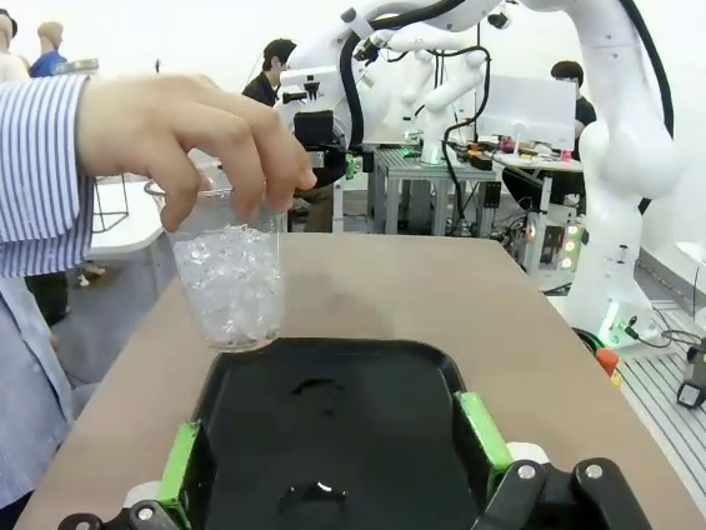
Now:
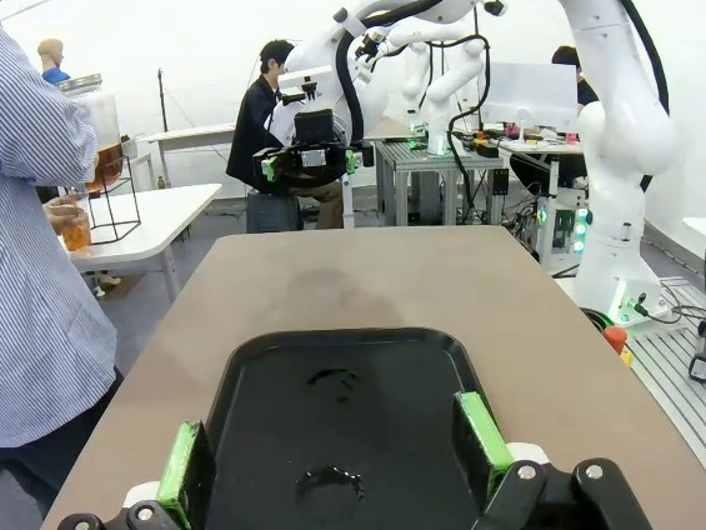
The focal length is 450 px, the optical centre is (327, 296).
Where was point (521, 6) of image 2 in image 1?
[525, 21]
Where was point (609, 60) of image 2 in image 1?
[616, 80]
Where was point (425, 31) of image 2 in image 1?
[427, 39]
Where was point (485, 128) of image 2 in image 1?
[480, 140]
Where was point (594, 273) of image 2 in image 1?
[587, 293]
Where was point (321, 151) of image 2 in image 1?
[320, 153]
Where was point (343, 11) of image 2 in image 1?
[351, 12]
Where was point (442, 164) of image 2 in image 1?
[435, 173]
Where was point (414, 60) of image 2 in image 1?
[414, 68]
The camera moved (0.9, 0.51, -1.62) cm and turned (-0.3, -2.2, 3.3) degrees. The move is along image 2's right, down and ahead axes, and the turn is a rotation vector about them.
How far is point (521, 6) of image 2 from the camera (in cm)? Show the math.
In image 1: (525, 21)
Lens distortion: too large to triangulate
Depth by eye ≈ 310.4 cm
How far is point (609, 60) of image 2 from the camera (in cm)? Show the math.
In image 1: (616, 80)
Lens distortion: too large to triangulate
Depth by eye ≈ 53.7 cm
